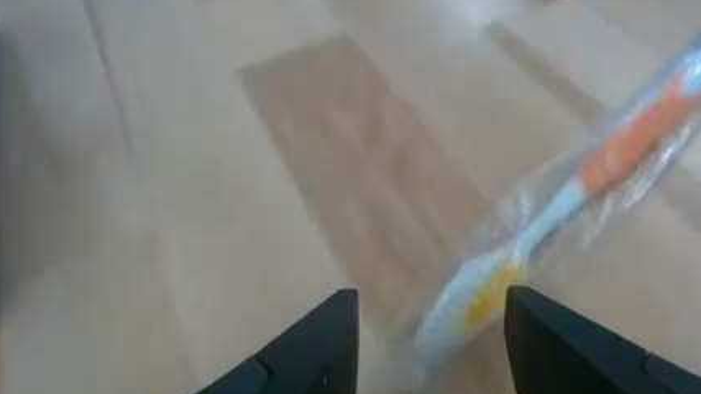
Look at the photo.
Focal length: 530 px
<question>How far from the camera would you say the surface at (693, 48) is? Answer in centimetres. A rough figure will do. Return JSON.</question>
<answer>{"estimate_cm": 18}</answer>
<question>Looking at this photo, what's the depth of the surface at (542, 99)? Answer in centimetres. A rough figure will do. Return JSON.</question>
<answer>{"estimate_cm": 17}</answer>
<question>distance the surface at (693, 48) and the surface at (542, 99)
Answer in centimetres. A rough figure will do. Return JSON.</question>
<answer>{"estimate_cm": 6}</answer>
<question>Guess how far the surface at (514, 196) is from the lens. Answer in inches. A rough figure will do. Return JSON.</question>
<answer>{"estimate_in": 6}</answer>
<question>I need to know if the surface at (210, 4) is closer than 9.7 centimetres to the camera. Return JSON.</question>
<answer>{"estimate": false}</answer>
